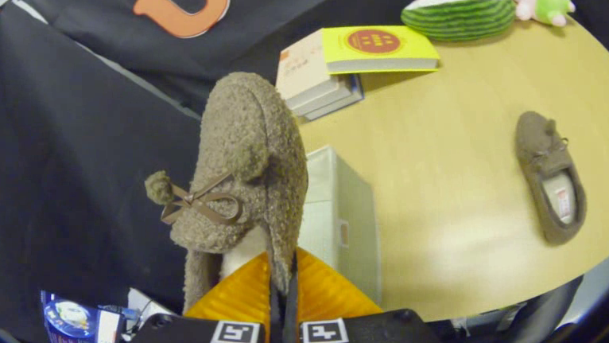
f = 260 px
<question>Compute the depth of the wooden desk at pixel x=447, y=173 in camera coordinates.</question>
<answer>approximately 16.4 inches</answer>
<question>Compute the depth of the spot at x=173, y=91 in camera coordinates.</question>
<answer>approximately 38.7 inches</answer>
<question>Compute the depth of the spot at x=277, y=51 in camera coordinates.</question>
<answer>approximately 31.9 inches</answer>
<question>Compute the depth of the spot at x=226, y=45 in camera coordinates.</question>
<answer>approximately 30.9 inches</answer>
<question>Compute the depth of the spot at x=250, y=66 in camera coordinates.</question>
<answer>approximately 34.3 inches</answer>
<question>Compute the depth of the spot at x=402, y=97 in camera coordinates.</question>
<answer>approximately 21.6 inches</answer>
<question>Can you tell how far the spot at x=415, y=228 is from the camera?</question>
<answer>approximately 16.4 inches</answer>
